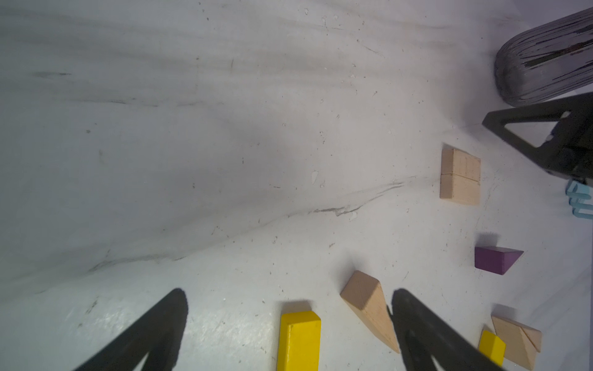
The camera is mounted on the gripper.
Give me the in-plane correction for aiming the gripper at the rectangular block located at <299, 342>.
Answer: Right 0.006 metres and down 0.082 metres
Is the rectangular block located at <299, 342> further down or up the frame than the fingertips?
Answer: Down
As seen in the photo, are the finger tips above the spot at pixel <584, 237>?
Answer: No
